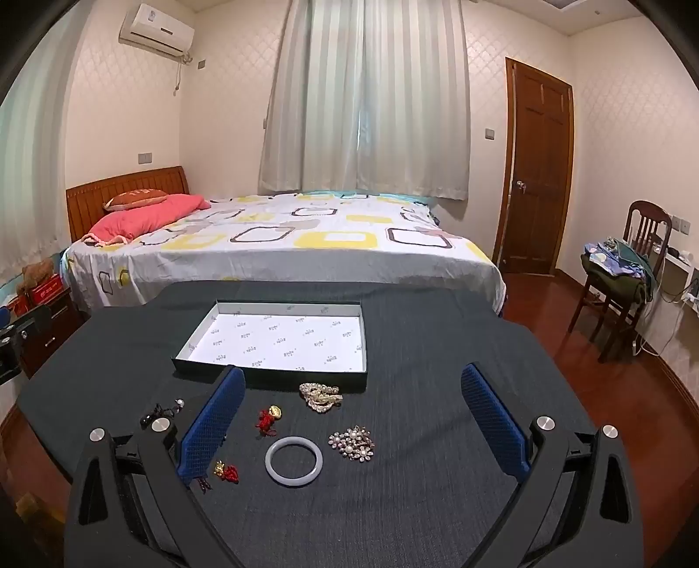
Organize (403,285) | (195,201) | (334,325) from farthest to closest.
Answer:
(195,201) → (403,285) → (334,325)

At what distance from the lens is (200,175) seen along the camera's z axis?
6.412 feet

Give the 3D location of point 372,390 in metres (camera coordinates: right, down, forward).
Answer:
(0.029, 0.144, 0.380)

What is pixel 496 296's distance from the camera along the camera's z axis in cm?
73.7

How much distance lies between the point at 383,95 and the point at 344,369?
6.452 feet

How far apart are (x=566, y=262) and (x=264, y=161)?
293.0 cm

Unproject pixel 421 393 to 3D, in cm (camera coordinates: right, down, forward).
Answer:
(10.3, 15.0, 37.3)

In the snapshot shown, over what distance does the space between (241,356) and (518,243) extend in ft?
7.918

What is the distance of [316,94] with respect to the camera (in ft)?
5.207

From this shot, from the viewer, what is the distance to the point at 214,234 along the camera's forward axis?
0.958 metres

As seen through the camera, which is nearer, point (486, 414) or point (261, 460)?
point (486, 414)

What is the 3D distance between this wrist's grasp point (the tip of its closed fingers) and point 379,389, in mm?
279

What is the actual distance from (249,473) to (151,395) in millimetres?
225

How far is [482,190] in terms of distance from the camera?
1918 mm

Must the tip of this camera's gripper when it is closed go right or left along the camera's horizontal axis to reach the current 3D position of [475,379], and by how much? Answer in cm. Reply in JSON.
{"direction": "right", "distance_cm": 4.6}

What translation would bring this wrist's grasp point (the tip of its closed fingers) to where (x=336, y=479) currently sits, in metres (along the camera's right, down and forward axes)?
(-0.020, 0.173, 0.119)

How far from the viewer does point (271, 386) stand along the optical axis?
0.378 meters

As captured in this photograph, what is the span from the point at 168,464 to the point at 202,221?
148.2 cm

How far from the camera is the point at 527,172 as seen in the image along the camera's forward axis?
5.787 feet

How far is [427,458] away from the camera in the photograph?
0.893ft

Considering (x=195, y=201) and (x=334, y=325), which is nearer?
(x=334, y=325)

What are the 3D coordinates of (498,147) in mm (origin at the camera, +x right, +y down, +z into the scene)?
(1203, -1207, 1742)

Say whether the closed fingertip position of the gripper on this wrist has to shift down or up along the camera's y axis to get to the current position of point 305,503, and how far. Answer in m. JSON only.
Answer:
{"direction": "down", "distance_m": 0.188}

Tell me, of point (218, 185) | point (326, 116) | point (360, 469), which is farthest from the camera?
point (218, 185)

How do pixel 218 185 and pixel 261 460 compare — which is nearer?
pixel 261 460

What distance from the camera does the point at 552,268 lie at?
7.096 feet

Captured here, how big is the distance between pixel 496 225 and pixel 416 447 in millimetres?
2257
